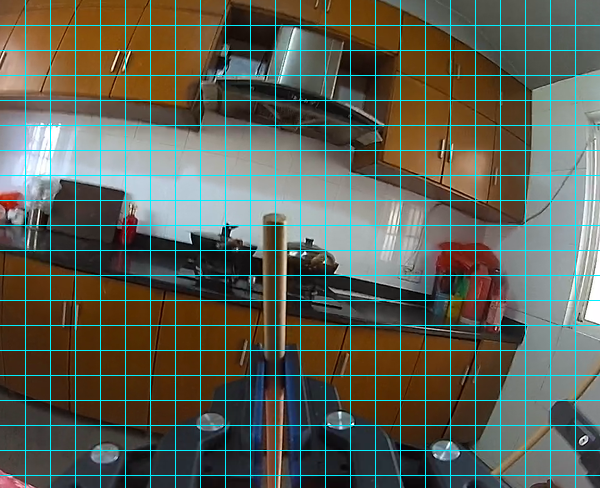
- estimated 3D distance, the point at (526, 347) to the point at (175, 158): 2.35m
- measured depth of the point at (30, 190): 1.47m
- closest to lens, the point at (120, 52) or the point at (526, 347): the point at (120, 52)
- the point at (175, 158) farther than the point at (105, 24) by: 0.51m
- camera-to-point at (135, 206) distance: 1.70m
